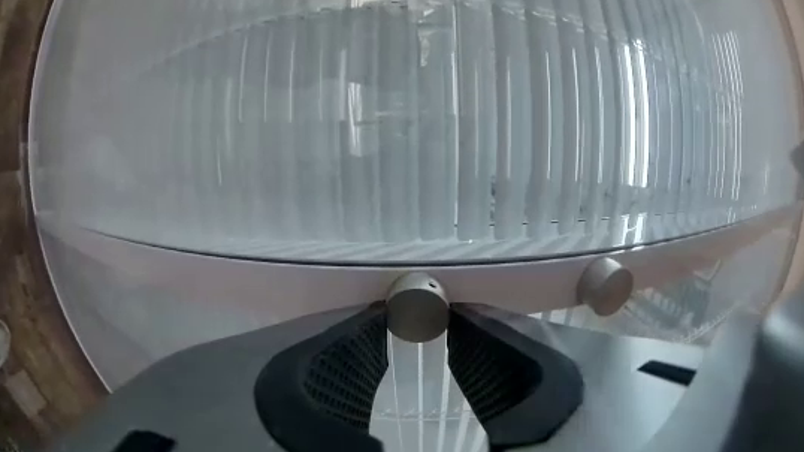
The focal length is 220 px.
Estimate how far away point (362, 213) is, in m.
0.129
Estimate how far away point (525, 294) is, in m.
0.118
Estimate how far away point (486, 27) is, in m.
0.120
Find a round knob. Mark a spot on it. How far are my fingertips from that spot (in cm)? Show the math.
Where the fingertips would meet: at (431, 298), depth ≈ 11.0 cm
Round knob: at (416, 307), depth ≈ 10.5 cm
Forward = object depth - fingertip depth = 10.5 - 11.0 = -0.5 cm
Right of the fingertips ≈ -0.8 cm
Down from the fingertips ≈ 0.3 cm
Straight-line distance = √(forward² + right² + down²) = √((-0.5)² + (-0.8)² + 0.3²) = 1.0 cm
